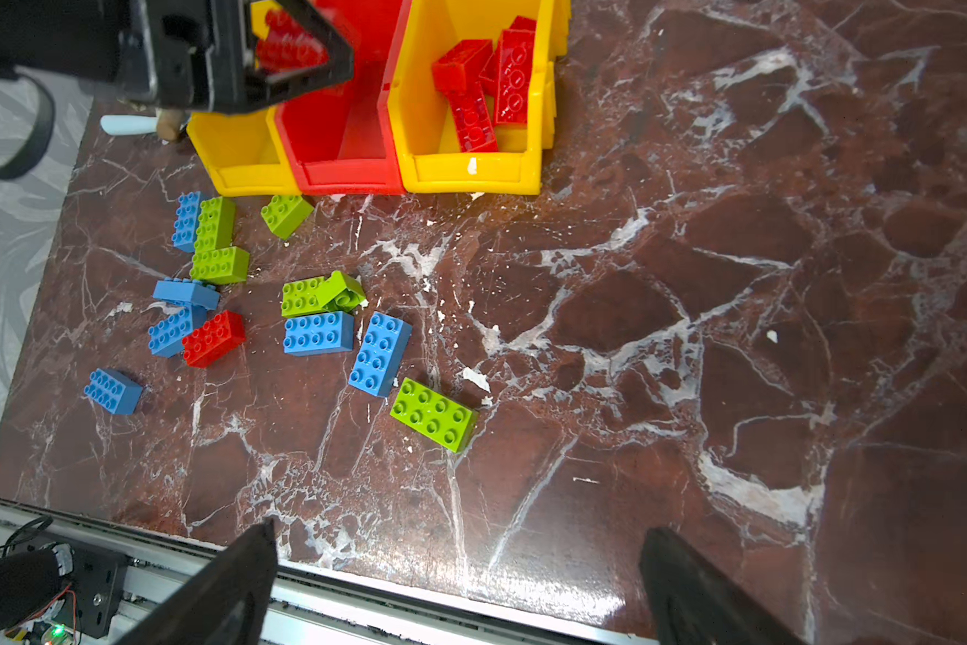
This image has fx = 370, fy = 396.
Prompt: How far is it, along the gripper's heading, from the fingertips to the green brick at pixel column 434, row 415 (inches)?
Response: 6.7 in

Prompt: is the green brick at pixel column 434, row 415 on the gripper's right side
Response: No

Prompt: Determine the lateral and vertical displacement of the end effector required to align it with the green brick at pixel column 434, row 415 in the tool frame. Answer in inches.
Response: Left 0.5 in, down 3.9 in

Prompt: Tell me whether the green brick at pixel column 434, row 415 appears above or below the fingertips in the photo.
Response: Above

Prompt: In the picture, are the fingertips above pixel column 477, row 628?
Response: Yes

